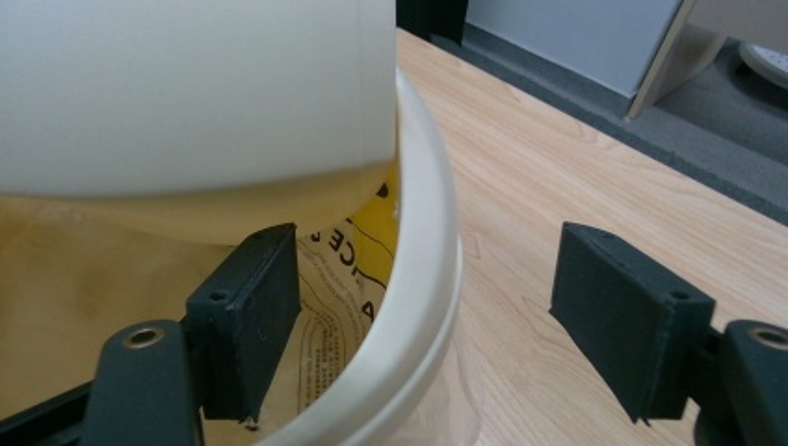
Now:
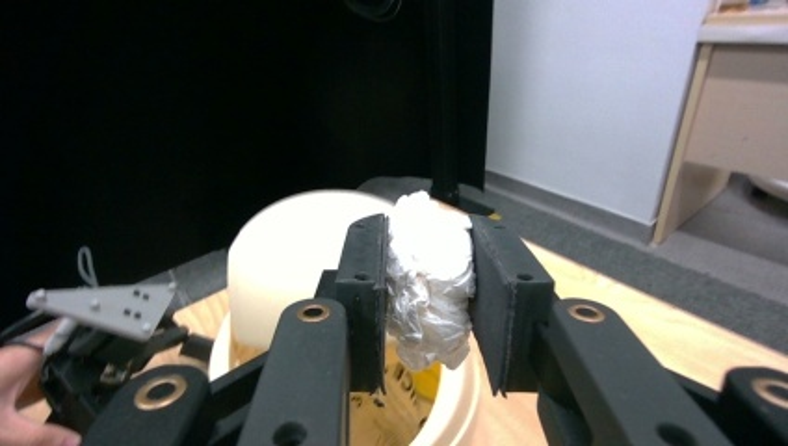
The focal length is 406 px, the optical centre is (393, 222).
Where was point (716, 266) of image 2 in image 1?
[683, 145]
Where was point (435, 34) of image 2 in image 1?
out of view
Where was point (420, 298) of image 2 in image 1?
moved
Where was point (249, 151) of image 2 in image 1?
out of view
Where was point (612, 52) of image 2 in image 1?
out of view
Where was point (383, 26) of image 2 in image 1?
out of view
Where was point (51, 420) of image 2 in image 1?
out of view
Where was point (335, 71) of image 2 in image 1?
out of view
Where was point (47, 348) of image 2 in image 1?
out of view
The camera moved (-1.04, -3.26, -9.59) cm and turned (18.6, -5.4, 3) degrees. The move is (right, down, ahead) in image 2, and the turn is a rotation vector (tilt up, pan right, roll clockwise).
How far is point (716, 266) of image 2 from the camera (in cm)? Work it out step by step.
Match in image 1: (683, 145)
Lens distortion: small
Corrected for the turn = (683, 145) rotated by (-18.6, 5.4, -3) degrees = (739, 260)
Parallax in x = 739 - 716 = 23 px
Pixels from centre = 739 - 393 = 346 px
Depth = (focal length * move right - pixels from centre * move ahead) / parallax = (406 * (-1.04) - 346 * (-9.59)) / 23 = (-422.24 - (-3318.14)) / 23 = 2895.9 / 23 = 125.9 cm
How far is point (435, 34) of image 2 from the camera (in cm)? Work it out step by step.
Match in image 1: out of view, so can't triangulate
Depth by eye: about 141.1 cm
